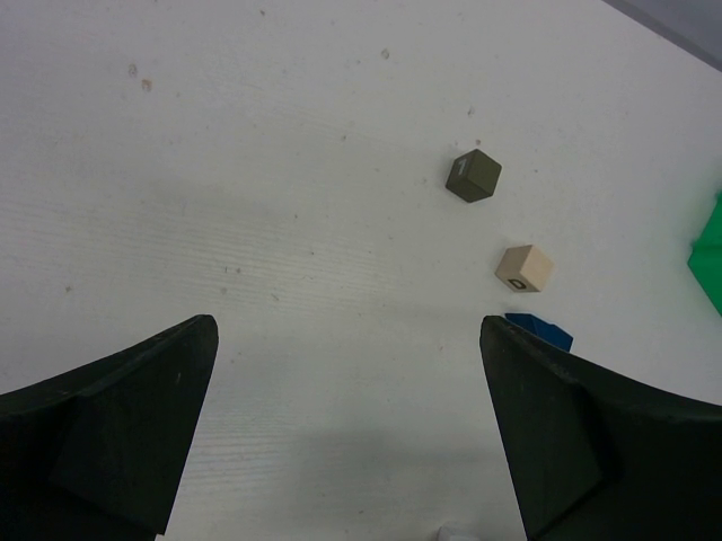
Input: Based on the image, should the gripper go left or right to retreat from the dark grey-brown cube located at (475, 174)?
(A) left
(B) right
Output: A
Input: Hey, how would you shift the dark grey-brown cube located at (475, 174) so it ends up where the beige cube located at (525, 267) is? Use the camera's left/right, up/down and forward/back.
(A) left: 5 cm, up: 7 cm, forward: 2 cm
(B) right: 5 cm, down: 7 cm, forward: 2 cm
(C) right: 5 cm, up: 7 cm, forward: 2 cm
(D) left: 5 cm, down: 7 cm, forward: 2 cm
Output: B
